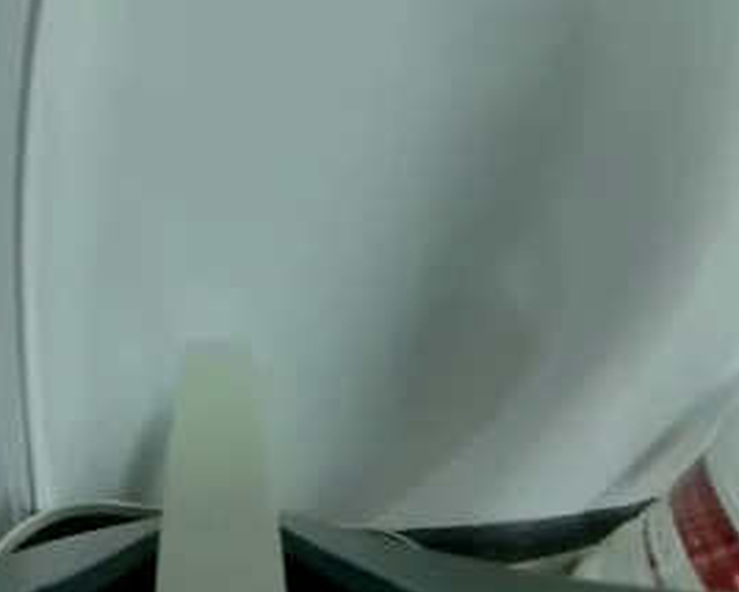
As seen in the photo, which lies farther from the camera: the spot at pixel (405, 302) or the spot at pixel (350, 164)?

spot at pixel (405, 302)

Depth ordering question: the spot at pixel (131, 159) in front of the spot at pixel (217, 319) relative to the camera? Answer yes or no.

yes

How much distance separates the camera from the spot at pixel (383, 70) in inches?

5.7

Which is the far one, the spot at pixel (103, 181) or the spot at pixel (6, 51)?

spot at pixel (103, 181)

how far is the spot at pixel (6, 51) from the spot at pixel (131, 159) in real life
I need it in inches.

2.2

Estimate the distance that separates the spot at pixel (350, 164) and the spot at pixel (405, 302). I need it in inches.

2.9

